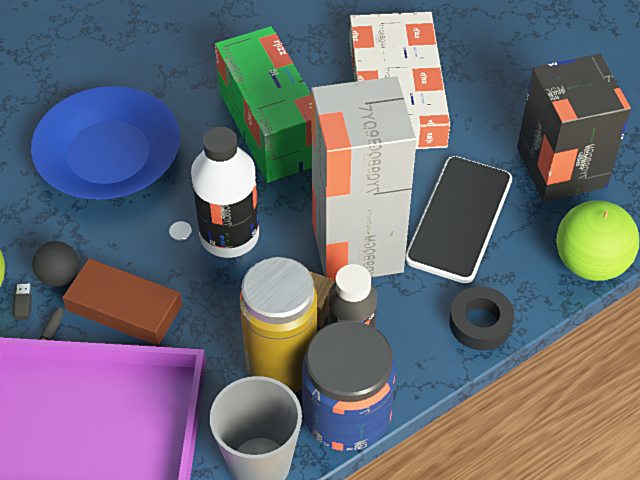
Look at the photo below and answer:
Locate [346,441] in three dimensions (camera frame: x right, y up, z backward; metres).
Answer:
(0.022, -0.170, -1.042)

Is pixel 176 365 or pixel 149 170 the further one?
pixel 149 170

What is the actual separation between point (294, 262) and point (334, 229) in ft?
0.29

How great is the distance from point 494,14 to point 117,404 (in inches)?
24.30

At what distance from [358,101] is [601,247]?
0.27 meters

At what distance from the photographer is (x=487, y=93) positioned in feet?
4.29

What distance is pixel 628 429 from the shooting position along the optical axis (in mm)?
1911

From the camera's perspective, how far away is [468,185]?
122.3 centimetres

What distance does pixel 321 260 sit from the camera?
117.2 cm

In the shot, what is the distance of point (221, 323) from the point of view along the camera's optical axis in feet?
3.73

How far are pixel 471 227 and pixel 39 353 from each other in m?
0.42

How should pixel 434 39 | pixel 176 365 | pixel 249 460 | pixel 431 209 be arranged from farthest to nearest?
1. pixel 434 39
2. pixel 431 209
3. pixel 176 365
4. pixel 249 460

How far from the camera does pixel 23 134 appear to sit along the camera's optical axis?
1.27 m

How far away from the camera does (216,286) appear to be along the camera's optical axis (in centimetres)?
116.2

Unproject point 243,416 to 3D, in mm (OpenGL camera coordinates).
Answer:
(-64, -148, -1036)

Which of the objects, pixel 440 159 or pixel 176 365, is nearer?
pixel 176 365

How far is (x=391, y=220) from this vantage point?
1099mm
